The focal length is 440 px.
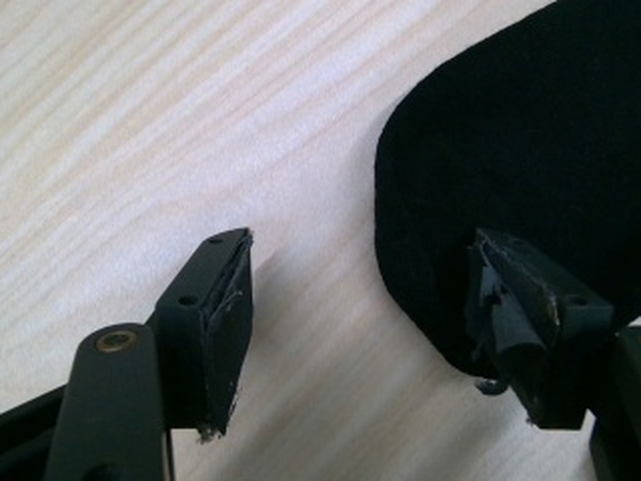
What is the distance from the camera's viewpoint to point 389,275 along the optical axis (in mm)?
105

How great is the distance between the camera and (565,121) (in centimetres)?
10.2

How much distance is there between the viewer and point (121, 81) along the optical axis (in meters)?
0.13

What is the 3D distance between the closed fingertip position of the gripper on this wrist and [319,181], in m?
0.03

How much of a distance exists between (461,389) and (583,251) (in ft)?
0.14

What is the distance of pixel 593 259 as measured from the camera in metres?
0.10

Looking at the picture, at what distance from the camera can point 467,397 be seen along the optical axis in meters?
0.10

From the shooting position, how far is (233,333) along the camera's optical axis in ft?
0.27

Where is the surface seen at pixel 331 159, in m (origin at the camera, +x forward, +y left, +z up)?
(0.119, -0.003, 0.022)

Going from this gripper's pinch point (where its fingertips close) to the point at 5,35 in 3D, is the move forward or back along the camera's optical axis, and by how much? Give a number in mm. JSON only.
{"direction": "forward", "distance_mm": 20}

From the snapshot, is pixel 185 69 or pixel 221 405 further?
pixel 185 69

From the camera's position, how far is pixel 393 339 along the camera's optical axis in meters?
0.11

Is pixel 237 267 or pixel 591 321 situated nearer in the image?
pixel 591 321

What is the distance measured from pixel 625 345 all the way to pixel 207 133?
0.353 feet

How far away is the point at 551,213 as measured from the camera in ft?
0.32

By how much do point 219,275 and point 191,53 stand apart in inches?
3.27

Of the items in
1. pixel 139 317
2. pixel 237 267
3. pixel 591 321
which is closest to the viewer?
pixel 591 321

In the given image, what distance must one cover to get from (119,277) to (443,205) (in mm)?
85

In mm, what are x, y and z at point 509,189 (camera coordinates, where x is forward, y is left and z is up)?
(99, -44, 12)

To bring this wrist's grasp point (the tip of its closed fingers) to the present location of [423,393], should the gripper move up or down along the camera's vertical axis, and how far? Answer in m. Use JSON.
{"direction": "down", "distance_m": 0.029}

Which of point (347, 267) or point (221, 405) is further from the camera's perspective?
point (347, 267)

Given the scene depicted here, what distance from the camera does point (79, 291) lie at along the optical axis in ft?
0.38

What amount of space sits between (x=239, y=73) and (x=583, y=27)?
0.09m

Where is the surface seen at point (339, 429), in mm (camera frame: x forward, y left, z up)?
(104, -5, -45)

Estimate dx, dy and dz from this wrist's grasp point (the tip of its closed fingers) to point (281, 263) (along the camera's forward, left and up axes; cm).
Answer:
(0.0, 2.1, 0.2)

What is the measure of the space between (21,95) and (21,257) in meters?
0.05

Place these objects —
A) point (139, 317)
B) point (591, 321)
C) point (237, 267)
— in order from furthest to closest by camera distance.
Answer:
point (139, 317)
point (237, 267)
point (591, 321)
